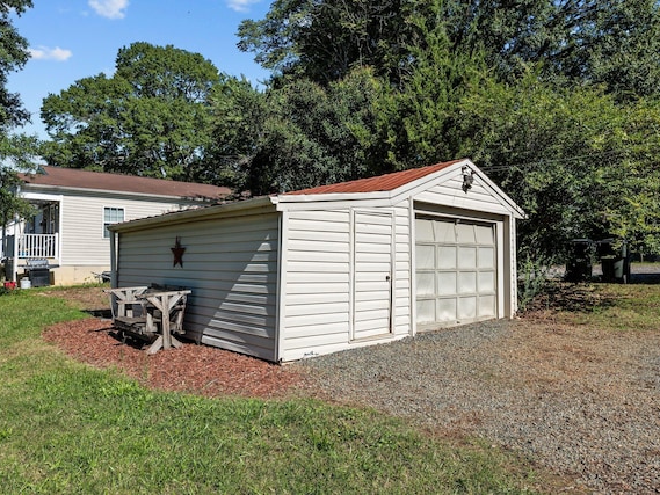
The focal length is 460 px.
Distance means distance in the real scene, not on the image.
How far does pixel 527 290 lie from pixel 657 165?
13.3 ft

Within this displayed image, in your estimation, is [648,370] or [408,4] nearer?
[648,370]

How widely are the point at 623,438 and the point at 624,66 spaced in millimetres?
15576

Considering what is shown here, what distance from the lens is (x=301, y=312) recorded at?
5851 millimetres

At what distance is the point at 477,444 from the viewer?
335cm

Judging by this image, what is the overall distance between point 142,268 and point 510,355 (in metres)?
6.77

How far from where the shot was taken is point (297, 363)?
569 cm

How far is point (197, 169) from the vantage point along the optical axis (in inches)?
1245

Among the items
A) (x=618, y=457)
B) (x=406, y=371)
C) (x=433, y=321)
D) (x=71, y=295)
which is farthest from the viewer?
(x=71, y=295)

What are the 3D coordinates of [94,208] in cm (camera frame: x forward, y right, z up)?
(1725, -885, 148)

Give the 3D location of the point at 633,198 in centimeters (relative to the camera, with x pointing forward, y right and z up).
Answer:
(985, 641, 103)

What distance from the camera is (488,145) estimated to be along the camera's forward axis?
40.3ft

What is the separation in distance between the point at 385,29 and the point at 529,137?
407 inches

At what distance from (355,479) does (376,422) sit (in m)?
0.93

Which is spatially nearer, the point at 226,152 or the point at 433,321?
the point at 433,321

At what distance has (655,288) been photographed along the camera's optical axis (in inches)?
532

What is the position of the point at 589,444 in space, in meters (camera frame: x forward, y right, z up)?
(3.36, 1.87, -1.42)

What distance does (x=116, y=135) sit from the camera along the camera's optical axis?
1221 inches

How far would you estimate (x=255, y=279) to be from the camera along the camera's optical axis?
6.03 meters

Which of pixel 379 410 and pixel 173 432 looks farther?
pixel 379 410

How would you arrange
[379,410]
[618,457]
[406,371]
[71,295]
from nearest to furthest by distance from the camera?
[618,457]
[379,410]
[406,371]
[71,295]

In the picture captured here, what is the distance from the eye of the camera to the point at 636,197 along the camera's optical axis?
31.8 ft

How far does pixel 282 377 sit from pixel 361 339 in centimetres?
173
